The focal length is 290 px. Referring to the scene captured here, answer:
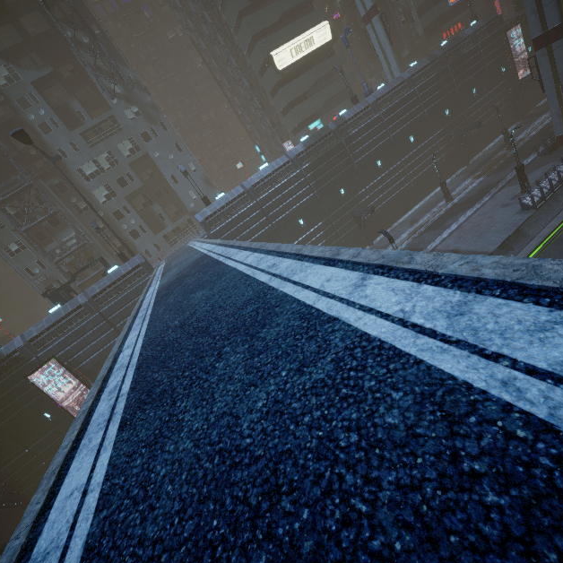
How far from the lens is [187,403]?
3157 mm

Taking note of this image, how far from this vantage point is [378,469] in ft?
4.91

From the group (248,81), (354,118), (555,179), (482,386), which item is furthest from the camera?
(248,81)

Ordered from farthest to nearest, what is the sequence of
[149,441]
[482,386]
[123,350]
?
[123,350]
[149,441]
[482,386]

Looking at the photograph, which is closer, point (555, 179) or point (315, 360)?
point (315, 360)

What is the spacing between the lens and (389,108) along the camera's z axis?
108 ft

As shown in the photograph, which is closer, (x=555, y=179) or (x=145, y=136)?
(x=555, y=179)

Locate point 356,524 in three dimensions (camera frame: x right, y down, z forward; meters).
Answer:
(0.35, 1.14, 1.36)

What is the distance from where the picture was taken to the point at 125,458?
117 inches

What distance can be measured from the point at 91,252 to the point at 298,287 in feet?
130

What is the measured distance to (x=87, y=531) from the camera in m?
2.38

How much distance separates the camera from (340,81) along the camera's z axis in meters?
42.7

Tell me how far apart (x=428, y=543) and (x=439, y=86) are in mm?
46183

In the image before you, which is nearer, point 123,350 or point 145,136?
point 123,350

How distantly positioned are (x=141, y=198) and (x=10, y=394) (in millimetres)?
26166

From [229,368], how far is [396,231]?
34056 millimetres

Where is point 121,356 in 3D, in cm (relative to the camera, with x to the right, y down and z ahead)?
(-376, 175, 675)

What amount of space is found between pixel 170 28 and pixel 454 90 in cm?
5455

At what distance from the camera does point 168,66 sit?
58.2 metres

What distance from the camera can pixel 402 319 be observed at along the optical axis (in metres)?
2.32

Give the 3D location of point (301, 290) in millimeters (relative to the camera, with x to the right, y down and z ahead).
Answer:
(274, 127, 3907)

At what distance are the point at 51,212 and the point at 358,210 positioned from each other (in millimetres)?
34768

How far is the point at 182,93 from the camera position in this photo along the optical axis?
59894 mm
